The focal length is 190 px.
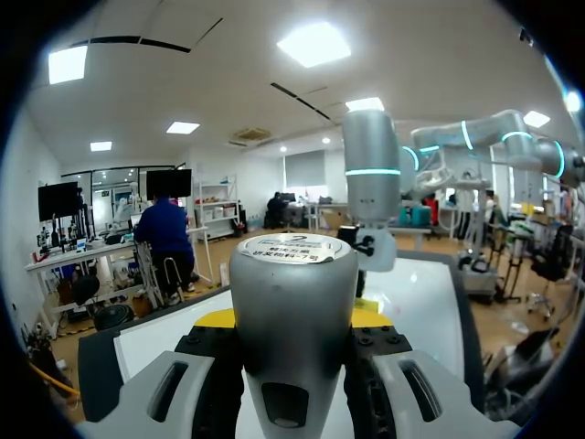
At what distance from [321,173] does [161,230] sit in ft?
16.197

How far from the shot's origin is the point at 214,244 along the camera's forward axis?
14.353ft

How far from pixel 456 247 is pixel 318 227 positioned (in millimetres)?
3476

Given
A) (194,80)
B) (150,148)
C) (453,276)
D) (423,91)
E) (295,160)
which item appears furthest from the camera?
(295,160)

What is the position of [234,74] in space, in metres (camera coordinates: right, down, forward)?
(-0.805, -1.947, 1.818)

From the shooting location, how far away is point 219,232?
16.160ft

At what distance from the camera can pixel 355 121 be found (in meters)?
0.272

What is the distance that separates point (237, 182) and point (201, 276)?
3.619 meters

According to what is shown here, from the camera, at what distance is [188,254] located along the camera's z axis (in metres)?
1.515

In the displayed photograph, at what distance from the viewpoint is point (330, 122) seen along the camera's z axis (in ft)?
12.188

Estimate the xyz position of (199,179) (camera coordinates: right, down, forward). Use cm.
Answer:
(-240.0, -115.0, 424.6)

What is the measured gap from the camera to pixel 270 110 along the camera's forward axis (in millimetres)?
3038

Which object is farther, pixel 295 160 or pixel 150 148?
pixel 295 160

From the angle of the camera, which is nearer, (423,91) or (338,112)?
(423,91)

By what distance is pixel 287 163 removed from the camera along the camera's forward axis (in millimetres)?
6023

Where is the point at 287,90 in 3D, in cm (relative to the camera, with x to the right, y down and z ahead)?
(-14.6, -203.2, 236.8)

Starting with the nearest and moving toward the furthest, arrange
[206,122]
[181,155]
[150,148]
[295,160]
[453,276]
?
[453,276] < [206,122] < [150,148] < [181,155] < [295,160]

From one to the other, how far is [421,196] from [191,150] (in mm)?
5175

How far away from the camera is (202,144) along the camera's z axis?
14.400 ft

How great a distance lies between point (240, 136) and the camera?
14.079 feet

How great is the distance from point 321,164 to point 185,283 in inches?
196.86

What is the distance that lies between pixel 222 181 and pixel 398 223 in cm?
469.2
